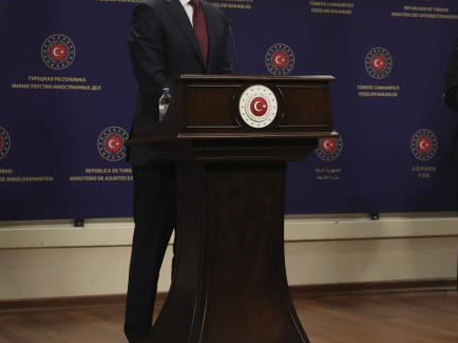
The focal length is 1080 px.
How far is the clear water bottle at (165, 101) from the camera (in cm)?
405.5
